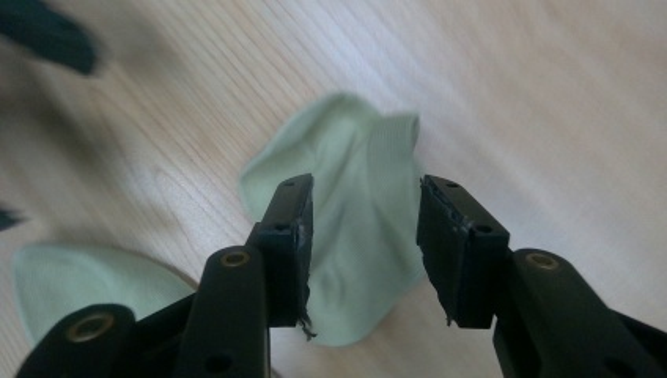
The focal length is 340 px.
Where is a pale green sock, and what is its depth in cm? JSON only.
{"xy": [342, 144], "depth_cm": 14.2}
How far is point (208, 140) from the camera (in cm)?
15.7
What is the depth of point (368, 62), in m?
0.162
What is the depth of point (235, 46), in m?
0.162
